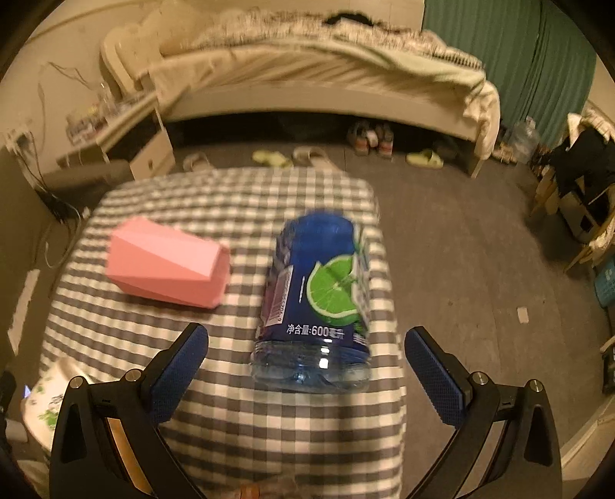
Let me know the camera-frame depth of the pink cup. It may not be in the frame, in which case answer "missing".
I'd estimate 0.148m.
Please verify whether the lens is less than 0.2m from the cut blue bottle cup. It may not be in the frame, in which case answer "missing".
yes
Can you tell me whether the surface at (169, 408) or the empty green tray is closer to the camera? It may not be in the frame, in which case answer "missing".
missing
